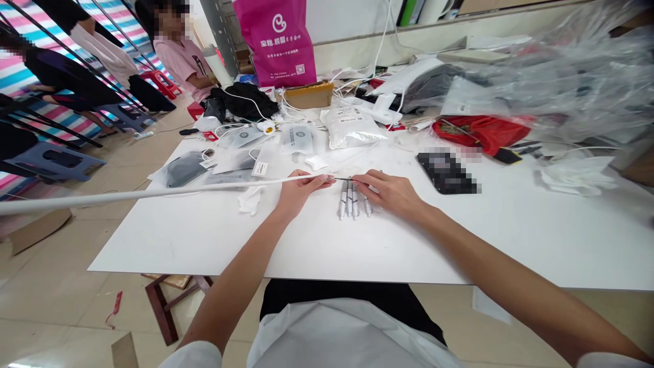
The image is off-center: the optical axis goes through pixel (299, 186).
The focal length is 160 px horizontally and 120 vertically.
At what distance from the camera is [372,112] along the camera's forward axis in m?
0.551

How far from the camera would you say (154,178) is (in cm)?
50.9

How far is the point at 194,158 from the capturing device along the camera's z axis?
518mm

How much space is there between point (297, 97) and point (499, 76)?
65.7 centimetres

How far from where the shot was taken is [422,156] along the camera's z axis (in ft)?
1.459

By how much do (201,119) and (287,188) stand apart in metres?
0.519

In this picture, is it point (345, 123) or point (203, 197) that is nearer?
point (203, 197)

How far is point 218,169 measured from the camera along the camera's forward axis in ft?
1.601

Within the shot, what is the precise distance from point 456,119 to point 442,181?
0.914ft

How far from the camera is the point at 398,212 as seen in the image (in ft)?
1.067

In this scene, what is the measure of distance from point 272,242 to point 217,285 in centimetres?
12.5

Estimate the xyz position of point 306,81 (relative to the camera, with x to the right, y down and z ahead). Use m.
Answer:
(0.032, -0.672, 0.773)

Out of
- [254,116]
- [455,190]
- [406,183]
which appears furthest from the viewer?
[254,116]

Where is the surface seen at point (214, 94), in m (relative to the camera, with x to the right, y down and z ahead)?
(-0.325, -0.465, 0.613)

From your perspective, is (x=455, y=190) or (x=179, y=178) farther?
(x=179, y=178)

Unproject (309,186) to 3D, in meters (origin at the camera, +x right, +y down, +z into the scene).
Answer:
(0.020, 0.002, 0.335)

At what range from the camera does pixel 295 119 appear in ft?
1.976

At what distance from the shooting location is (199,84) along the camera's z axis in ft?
3.819

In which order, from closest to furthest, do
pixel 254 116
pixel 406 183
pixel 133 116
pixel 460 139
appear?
pixel 406 183
pixel 460 139
pixel 254 116
pixel 133 116

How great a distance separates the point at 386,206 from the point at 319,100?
0.614 metres

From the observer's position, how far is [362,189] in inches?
13.54

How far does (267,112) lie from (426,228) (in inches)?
26.90

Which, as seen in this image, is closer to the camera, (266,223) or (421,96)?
(266,223)
